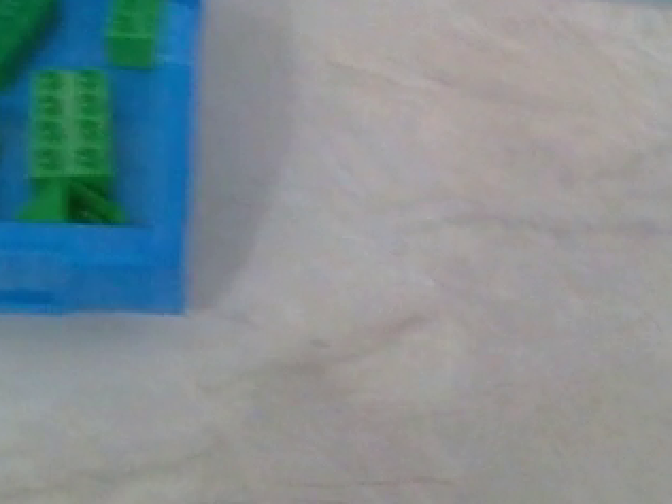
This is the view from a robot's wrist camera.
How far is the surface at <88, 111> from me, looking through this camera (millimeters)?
350 mm
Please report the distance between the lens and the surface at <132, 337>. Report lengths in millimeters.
315 mm
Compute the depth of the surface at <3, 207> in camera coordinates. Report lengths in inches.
13.4 in
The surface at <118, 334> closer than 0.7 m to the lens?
yes
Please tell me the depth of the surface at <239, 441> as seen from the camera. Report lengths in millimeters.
296 mm
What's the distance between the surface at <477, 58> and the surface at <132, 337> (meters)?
0.246 m
